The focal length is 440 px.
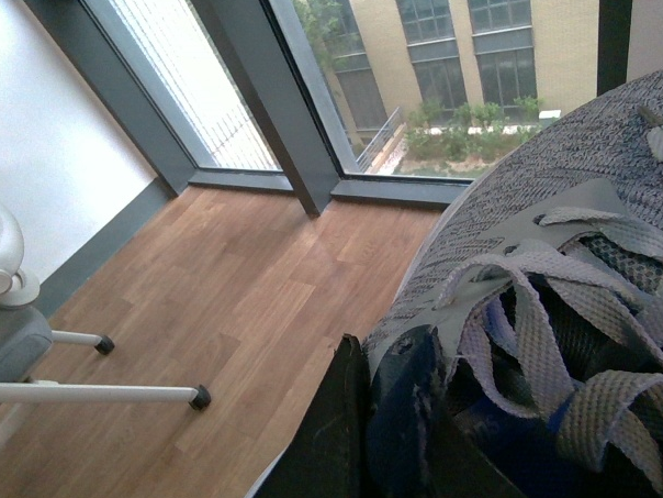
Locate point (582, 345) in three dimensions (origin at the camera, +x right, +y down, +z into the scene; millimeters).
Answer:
(50, 19, 88)

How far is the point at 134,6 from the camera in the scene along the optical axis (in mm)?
1577

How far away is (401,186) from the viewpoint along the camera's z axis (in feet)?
4.396

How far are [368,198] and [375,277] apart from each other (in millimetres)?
333

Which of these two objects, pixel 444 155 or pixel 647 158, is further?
pixel 444 155

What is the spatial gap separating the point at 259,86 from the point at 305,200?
1.293ft

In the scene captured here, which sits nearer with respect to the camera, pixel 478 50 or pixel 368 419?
pixel 368 419

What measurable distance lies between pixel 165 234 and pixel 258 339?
0.852 meters

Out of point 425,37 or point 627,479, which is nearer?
point 627,479

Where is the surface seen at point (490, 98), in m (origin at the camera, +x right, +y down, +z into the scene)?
(0.384, -0.364, 1.066)

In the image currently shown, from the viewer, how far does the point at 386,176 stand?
4.560 feet

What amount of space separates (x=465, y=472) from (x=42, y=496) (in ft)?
4.337

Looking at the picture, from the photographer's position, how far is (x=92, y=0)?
1532 mm

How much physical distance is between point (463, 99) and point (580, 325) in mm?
1130

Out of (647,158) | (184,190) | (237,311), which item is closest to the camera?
(647,158)

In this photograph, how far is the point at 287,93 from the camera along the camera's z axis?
1.258 m

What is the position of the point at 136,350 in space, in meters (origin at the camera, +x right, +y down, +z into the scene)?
(-0.580, 0.301, 1.283)

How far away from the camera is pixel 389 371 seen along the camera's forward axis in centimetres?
8.0

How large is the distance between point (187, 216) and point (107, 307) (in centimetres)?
49.0

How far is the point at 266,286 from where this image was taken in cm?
127.7

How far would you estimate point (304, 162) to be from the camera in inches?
53.59

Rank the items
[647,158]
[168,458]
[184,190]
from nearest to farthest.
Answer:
1. [647,158]
2. [168,458]
3. [184,190]

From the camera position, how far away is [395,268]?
1132 millimetres
